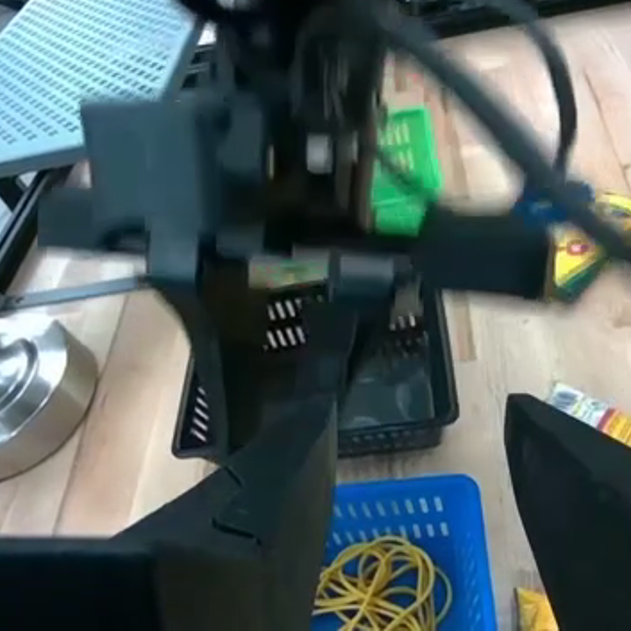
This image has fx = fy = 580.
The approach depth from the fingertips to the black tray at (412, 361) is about 24.8 centimeters.
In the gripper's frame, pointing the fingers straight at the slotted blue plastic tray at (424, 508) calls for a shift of 1.5 centimeters to the right and 12.6 centimeters down.
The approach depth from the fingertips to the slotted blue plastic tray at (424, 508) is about 13.2 centimeters.
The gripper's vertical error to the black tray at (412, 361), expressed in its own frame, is 10.2 centimeters down.
